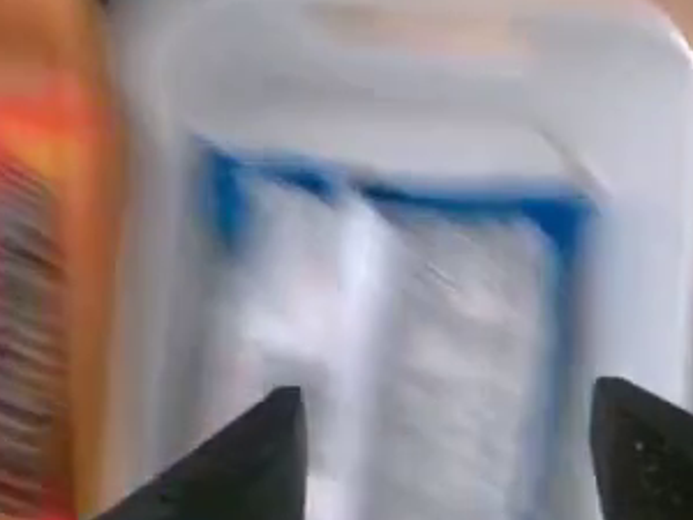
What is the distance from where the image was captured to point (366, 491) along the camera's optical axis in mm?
185

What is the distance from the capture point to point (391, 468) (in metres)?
0.188

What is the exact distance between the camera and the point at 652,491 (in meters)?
0.083

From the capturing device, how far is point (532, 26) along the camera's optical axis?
246 millimetres

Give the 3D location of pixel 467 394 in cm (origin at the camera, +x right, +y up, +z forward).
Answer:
(3.2, -3.6, 19.6)

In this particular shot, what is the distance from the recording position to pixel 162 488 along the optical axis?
0.241 feet

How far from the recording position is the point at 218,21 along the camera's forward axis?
0.712 feet

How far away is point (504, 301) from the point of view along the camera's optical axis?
0.206m

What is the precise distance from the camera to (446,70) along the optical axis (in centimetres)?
24.0

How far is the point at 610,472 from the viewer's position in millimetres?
95
